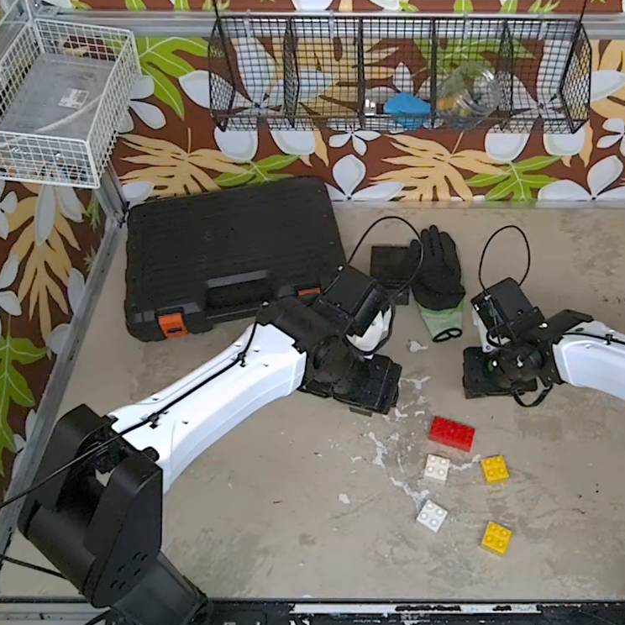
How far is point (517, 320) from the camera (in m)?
0.759
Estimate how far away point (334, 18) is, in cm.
92.6
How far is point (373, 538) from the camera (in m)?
0.840
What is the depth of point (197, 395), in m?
0.505
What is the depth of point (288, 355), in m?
0.570
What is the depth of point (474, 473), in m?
0.893
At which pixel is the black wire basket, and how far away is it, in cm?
(304, 62), 98.8 cm
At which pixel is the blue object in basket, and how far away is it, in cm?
(407, 110), 95.5 cm
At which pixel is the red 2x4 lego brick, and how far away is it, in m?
(448, 433), 0.911 m
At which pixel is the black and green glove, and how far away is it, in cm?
(433, 252), 113.2 cm
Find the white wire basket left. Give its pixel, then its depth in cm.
(49, 102), 86.9 cm
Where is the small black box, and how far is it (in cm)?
(386, 266), 106.1 cm
